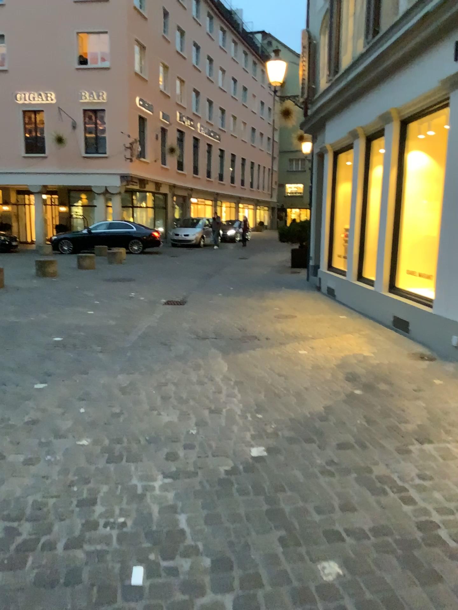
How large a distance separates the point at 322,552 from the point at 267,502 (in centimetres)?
41

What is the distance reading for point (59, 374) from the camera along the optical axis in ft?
14.2

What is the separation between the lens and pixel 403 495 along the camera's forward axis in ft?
7.97

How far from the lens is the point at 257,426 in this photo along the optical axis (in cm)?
325

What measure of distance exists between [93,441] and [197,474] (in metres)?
0.78

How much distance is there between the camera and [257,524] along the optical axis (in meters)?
2.21

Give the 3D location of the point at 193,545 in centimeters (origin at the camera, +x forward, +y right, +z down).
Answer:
(206, -14, 101)

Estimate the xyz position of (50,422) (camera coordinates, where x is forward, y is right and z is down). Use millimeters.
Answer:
(3336, -1177, 818)

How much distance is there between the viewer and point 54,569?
1906 mm

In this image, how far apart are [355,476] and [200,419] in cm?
115

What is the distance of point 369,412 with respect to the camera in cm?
348

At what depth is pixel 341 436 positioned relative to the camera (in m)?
3.10

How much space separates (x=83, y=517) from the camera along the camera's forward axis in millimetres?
2258

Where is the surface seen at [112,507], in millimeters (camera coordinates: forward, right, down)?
(2332, -536, 969)

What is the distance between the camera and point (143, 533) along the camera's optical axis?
2137 mm
